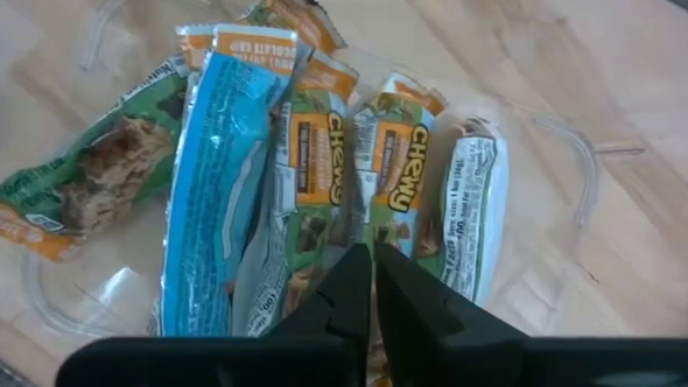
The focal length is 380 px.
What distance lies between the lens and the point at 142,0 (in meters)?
0.147

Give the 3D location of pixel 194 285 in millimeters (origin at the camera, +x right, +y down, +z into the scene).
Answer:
(-52, 32, 130)

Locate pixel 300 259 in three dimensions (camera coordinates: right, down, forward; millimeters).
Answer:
(-14, 21, 123)

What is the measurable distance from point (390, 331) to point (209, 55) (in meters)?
0.102

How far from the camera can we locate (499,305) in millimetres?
183

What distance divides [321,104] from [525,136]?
0.104m

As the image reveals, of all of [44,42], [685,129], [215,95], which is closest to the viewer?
[215,95]

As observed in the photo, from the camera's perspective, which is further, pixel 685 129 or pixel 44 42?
pixel 685 129

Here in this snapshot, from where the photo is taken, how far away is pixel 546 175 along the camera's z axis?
181 millimetres

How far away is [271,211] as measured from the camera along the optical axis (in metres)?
0.131

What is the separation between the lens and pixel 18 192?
0.387ft

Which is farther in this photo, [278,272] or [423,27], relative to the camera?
[423,27]

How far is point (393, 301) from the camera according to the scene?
83 mm

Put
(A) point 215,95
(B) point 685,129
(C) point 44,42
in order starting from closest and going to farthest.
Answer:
1. (A) point 215,95
2. (C) point 44,42
3. (B) point 685,129

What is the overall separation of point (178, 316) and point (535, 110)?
174mm

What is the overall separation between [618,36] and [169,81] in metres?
0.201

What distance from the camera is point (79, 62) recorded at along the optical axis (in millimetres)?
145

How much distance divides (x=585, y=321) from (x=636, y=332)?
0.031 m

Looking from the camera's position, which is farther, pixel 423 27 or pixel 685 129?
pixel 685 129

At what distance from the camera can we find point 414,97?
13.1cm

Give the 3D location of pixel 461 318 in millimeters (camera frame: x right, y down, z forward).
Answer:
(20, 21, 65)

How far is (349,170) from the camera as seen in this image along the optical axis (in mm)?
130

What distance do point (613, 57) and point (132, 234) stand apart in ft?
0.762
